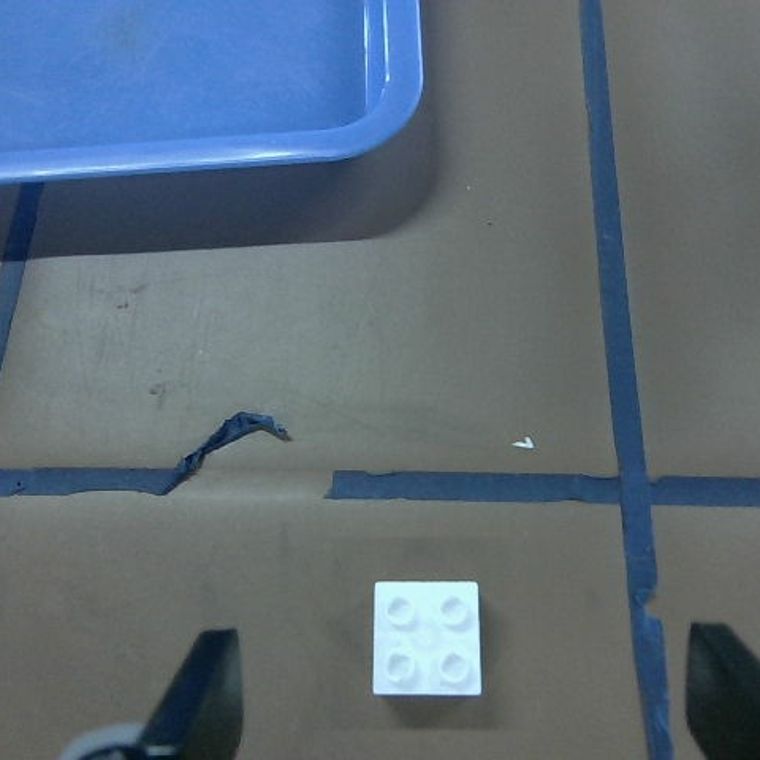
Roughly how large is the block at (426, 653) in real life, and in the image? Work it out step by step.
Real size ≈ 3.1 cm
Opposite edges: (426, 581), (426, 694)
Size in the image = 694 - 581 = 113 px
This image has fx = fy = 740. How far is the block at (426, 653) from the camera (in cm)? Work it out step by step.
Depth = focal length × real size / size in the image = 740 × 3.1 / 113 = 20.3 cm
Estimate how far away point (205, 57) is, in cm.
32.9
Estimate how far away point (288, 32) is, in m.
0.33
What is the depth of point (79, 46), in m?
0.34
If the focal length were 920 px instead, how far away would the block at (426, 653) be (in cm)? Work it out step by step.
Depth = focal length × real size / size in the image = 920 × 3.1 / 113 = 25.2 cm
